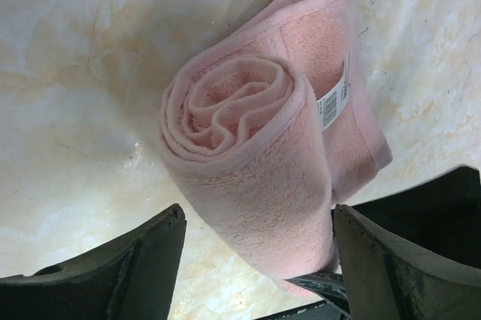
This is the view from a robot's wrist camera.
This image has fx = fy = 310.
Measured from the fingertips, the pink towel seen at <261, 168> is 0.032 m away.
